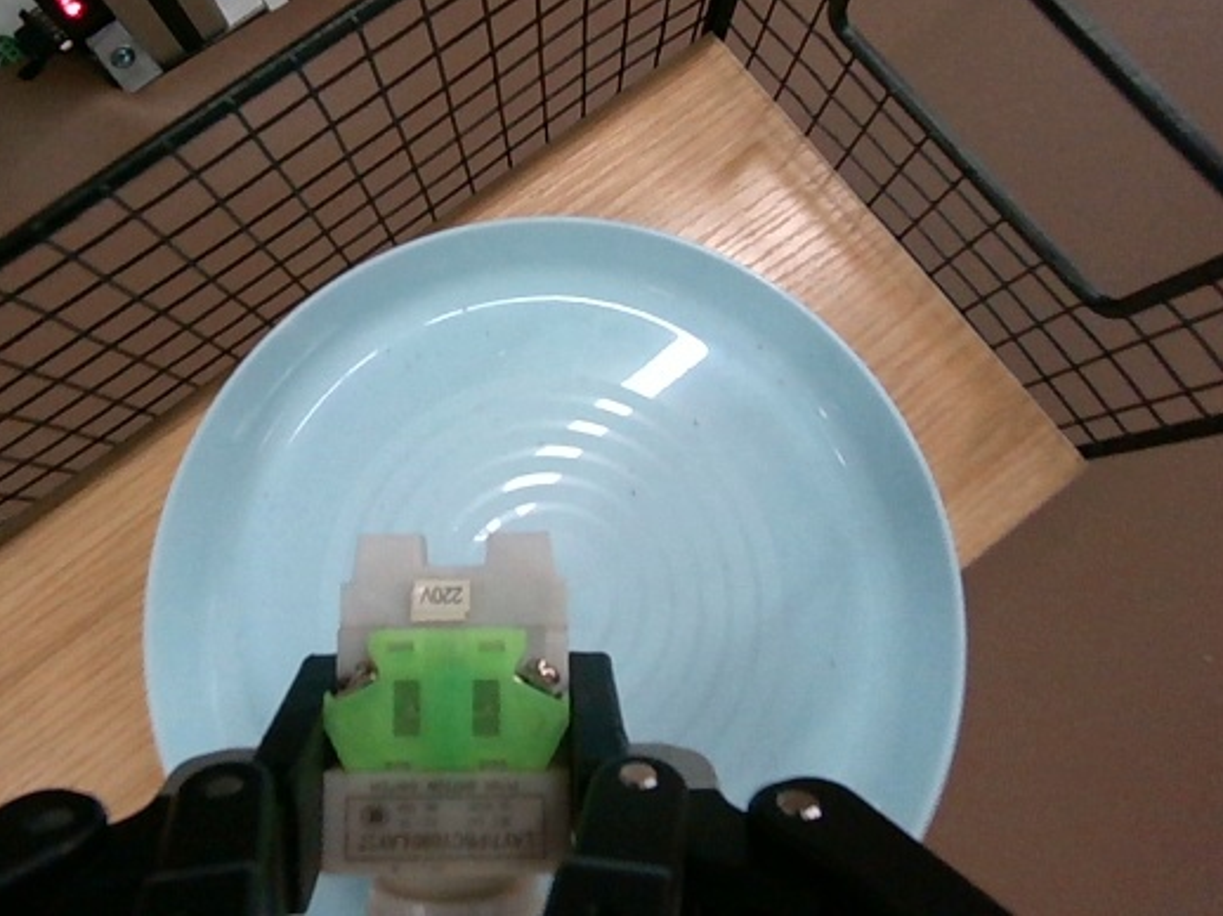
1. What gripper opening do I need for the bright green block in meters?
0.020
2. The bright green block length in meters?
0.036
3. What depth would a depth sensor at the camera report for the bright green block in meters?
0.134
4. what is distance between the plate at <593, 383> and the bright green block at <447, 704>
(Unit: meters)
0.115
